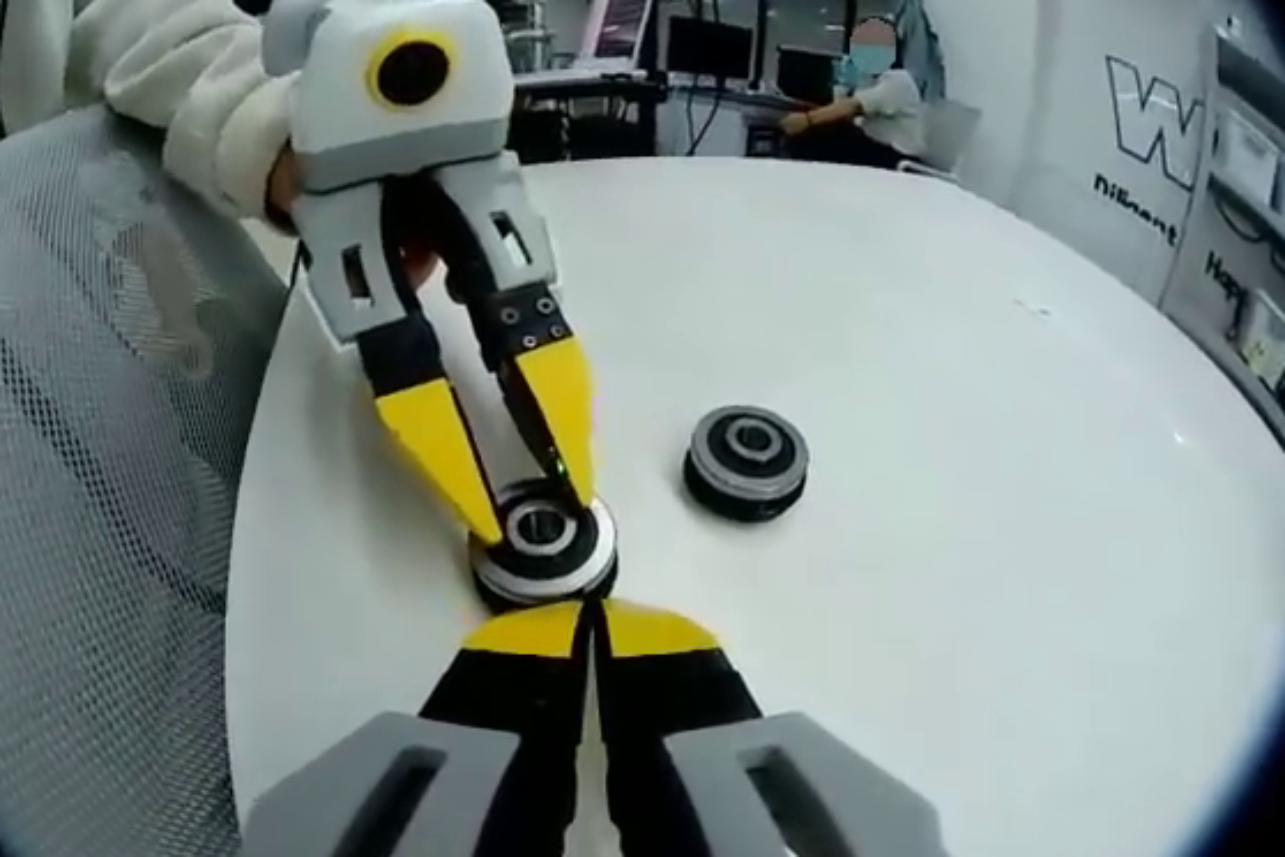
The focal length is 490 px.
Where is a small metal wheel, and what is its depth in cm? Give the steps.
Pixel: (558, 549)
Opposite edges: (471, 553), (614, 530)
Size in pixels = sqrt((614 - 471)**2 + (553 - 530)**2) = 145 px
Real size ~ 3.9 cm
Distance = focal length * real size / size in pixels = 490 * 3.9 / 145 = 13.2 cm
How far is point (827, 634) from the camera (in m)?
0.115
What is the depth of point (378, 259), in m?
0.134
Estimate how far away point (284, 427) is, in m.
0.188
